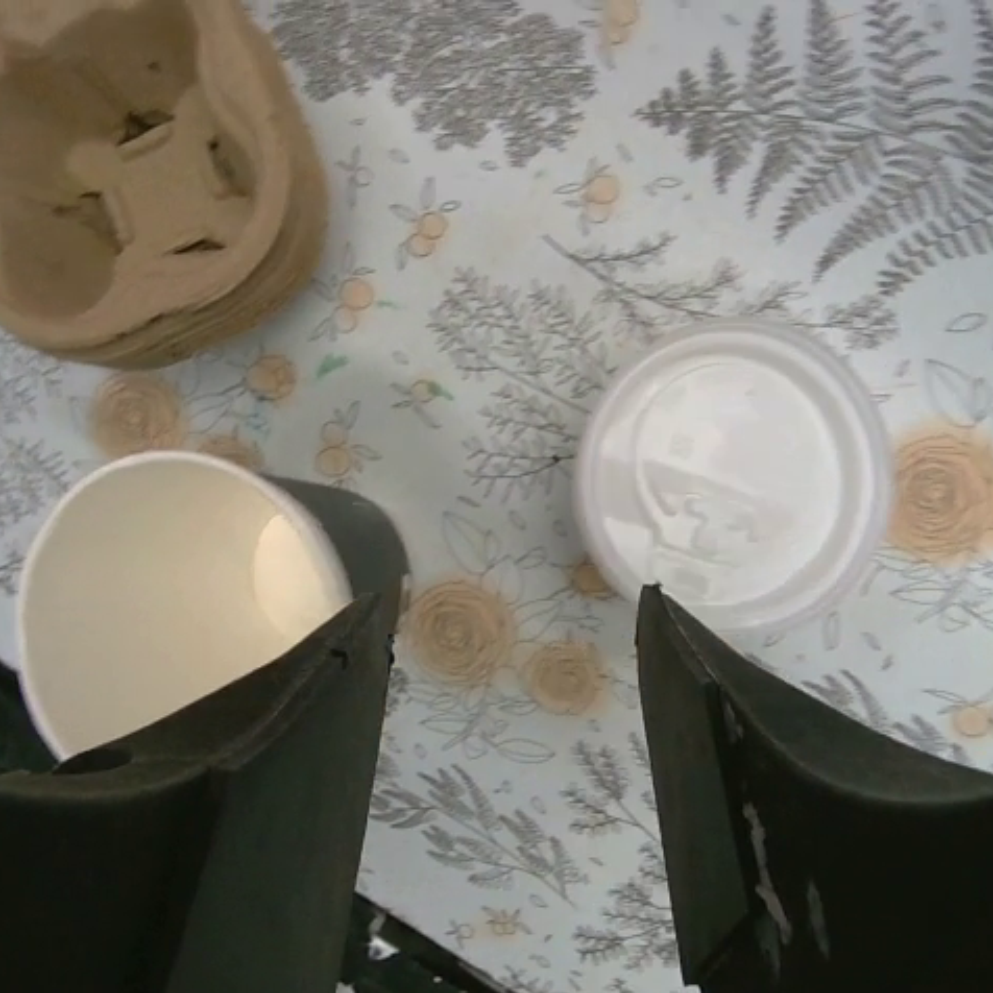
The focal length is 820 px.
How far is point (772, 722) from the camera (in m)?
0.09
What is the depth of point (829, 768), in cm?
7.3
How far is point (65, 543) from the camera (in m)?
0.20
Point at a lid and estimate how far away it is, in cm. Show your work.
Pixel: (735, 453)
Edge pixels: (593, 419), (884, 528)
Span in the image = √((884 − 593)² + (528 − 419)²) = 311 px
Actual span ≈ 9.2 cm
Depth = focal length × actual span / span in the image = 820 × 9.2 / 311 = 24.3 cm
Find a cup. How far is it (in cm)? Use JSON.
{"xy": [165, 603], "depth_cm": 22.7}
